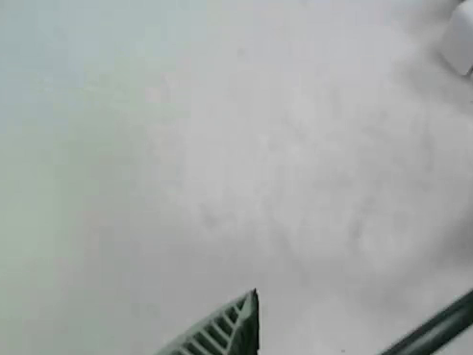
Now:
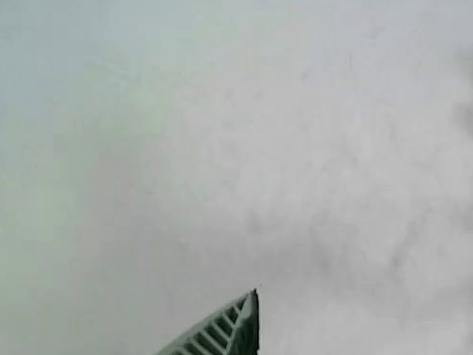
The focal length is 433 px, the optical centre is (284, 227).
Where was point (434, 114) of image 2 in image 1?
[374, 77]
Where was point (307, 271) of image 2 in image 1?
[265, 261]
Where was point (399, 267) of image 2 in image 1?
[358, 242]
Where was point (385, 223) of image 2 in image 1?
[339, 198]
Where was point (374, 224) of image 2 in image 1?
[327, 201]
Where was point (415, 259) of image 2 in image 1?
[373, 230]
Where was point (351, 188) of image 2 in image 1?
[299, 167]
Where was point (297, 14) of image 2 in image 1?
out of view
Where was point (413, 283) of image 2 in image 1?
[375, 255]
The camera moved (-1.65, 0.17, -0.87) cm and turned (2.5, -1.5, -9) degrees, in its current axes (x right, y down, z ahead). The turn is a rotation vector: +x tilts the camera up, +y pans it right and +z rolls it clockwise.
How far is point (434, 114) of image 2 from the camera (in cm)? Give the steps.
Match in image 1: (374, 77)
Lens distortion: small
Without the rotation = (374, 77) rotated by (-2.5, 1.5, 9) degrees = (405, 113)
Shift in x = 405 − 434 = -29 px
Pixels from centre = 405 − 284 = 121 px
Depth = (focal length × move right − pixels from centre × move ahead) / shift = (433 × (-1.65) − 121 × (-0.87)) / (-29) = (-714.45 − (-105.27)) / (-29) = -609.18 / (-29) = 21.0 cm
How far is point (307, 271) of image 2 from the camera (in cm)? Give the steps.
Match in image 1: (265, 261)
Lens distortion: small
Without the rotation = (265, 261) rotated by (-2.5, 1.5, 9) degrees = (270, 277)
Shift in x = 270 − 307 = -37 px
Pixels from centre = 270 − 284 = -14 px
Depth = (focal length × move right − pixels from centre × move ahead) / shift = (433 × (-1.65) − (-14) × (-0.87)) / (-37) = (-714.45 − 12.18) / (-37) = -726.63 / (-37) = 19.6 cm
